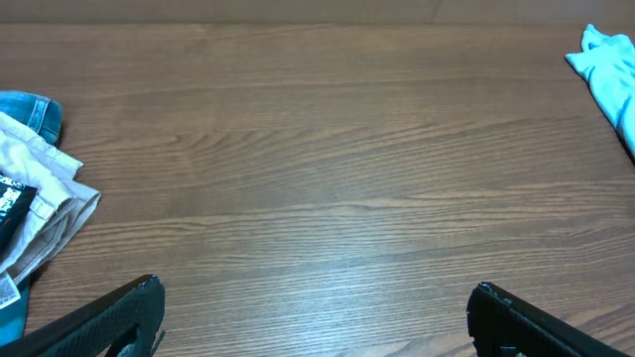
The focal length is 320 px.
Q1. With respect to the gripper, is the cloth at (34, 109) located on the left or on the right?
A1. Left

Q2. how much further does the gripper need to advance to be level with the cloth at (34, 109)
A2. 0.294 m

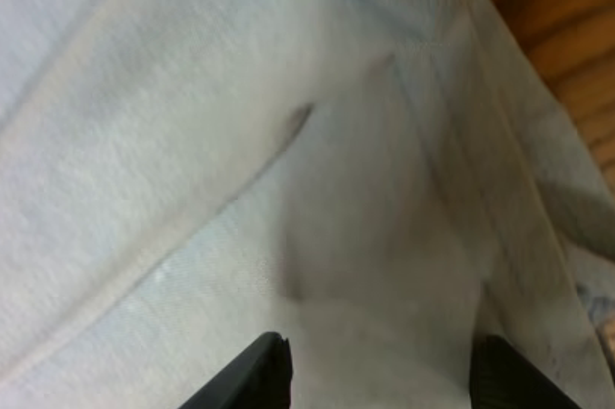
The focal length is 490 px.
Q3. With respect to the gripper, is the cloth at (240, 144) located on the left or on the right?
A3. Left

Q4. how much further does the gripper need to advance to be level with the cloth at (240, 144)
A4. 0.023 m

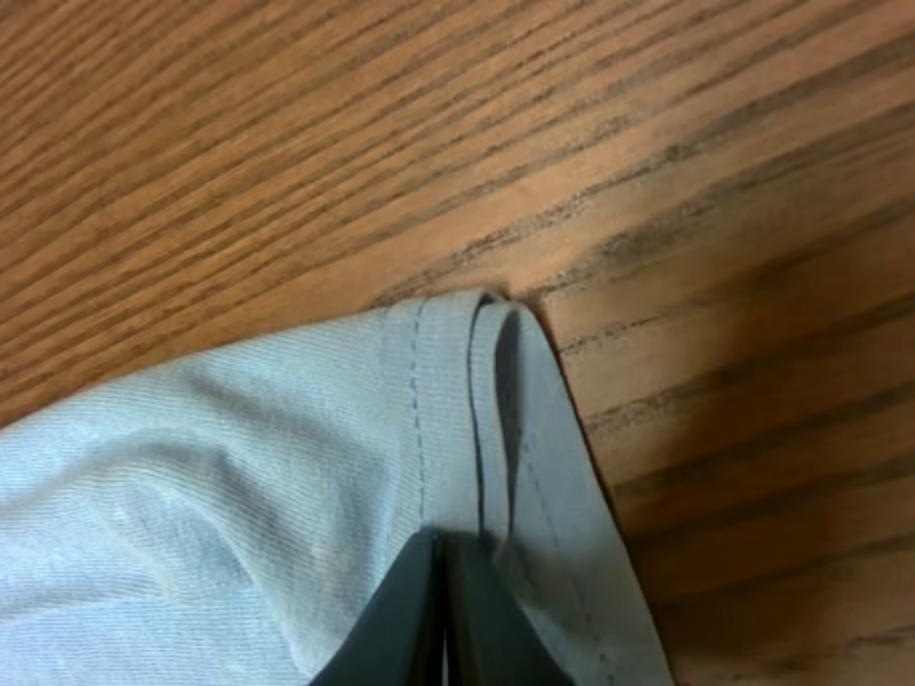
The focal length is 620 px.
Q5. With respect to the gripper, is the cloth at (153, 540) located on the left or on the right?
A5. Left

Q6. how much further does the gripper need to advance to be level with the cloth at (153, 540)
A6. 0.018 m

